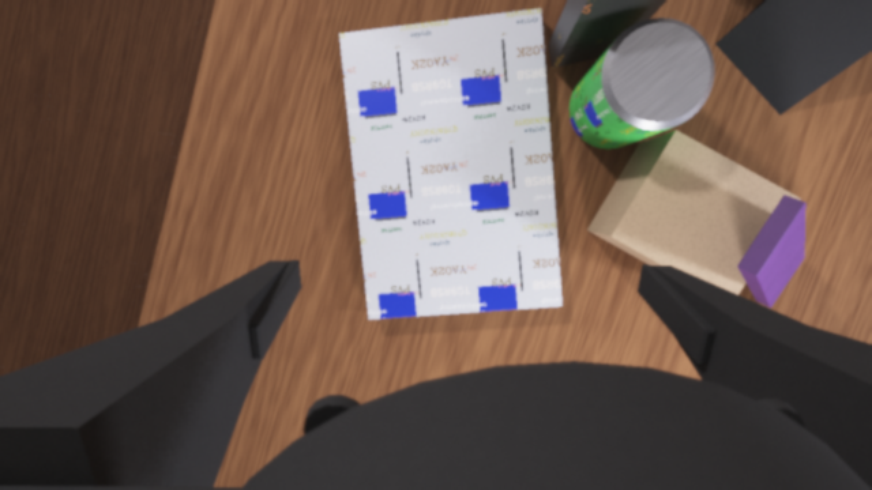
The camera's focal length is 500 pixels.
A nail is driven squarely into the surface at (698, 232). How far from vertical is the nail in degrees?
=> 0
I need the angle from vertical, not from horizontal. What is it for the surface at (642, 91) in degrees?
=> 90
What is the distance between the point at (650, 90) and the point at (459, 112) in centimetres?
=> 15.7
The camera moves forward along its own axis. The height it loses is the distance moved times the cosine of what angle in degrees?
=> 7
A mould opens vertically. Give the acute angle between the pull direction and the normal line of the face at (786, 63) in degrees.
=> 27
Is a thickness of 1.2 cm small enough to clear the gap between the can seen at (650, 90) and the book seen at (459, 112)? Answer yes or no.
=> Yes.
